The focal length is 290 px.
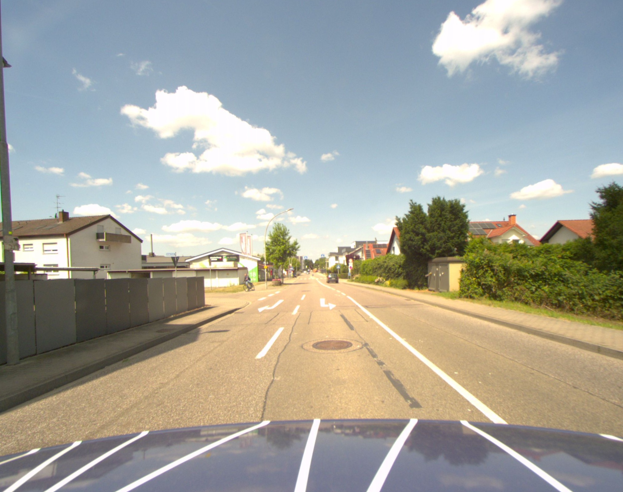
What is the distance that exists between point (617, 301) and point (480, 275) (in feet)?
17.6

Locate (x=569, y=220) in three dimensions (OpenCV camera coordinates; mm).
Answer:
(34248, -3303, 37737)

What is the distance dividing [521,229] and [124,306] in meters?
40.5

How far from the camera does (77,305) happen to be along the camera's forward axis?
21.2ft

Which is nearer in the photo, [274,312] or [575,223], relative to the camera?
[274,312]

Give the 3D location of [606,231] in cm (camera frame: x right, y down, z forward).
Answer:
(1446, -69, 1384)

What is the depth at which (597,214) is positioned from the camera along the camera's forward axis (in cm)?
1476

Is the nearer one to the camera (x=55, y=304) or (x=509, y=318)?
(x=55, y=304)

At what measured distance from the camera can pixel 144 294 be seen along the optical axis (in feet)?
29.3

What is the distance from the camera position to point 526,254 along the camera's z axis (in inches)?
683

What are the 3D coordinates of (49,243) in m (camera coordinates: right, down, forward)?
(-33.88, -0.12, 38.23)

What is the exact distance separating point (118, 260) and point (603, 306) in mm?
52094

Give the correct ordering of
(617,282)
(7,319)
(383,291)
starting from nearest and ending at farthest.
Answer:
(7,319)
(617,282)
(383,291)

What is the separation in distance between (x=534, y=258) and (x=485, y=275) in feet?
23.4

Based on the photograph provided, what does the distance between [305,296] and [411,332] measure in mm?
12539

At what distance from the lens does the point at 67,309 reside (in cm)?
619

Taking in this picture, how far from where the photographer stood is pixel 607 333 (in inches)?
246

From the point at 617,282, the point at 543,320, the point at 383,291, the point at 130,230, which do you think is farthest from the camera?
the point at 130,230

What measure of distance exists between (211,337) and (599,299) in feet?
51.2

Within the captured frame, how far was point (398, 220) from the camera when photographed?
21.5 metres

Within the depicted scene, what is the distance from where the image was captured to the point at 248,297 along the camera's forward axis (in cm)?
2108

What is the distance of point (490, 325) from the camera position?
26.6 feet
